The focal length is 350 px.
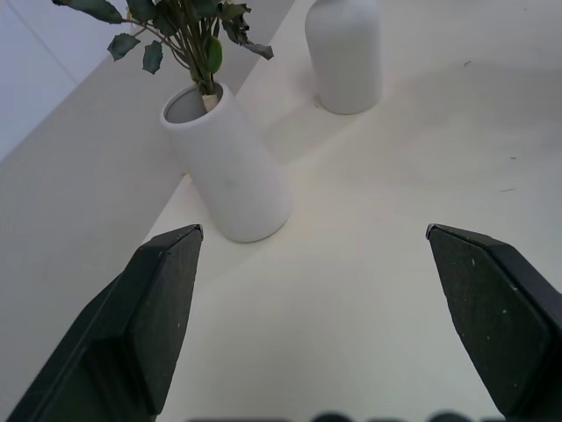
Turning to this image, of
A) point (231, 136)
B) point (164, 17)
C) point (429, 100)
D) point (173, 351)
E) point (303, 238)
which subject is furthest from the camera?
point (429, 100)

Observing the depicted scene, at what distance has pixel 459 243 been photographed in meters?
0.084

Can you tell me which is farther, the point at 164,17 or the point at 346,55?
the point at 346,55

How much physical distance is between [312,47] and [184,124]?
190mm

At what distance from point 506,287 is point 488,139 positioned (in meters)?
0.320

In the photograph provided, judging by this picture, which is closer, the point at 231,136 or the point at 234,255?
the point at 231,136

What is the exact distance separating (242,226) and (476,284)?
25.7 cm

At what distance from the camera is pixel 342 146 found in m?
0.385

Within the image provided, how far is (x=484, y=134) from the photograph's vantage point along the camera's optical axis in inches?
13.27

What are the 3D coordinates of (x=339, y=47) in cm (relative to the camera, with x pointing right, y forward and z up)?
(5.8, 34.4, 16.5)

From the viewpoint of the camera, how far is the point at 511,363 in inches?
2.62

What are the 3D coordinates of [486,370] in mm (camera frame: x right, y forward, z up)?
(46, 76, -35)

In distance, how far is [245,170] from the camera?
0.285 meters

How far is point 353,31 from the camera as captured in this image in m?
0.333

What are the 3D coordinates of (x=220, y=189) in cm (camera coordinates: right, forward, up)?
(-5.0, 28.7, 1.9)

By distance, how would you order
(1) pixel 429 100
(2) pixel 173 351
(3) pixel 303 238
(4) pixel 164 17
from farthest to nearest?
1. (1) pixel 429 100
2. (3) pixel 303 238
3. (4) pixel 164 17
4. (2) pixel 173 351

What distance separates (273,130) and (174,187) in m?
0.142

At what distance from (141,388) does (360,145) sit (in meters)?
0.350

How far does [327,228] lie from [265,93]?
0.249 m

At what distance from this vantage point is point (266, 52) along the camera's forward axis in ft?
0.744

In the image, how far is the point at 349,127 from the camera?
40.0 centimetres

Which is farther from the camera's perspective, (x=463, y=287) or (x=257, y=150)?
(x=257, y=150)

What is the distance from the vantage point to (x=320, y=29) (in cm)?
33.9
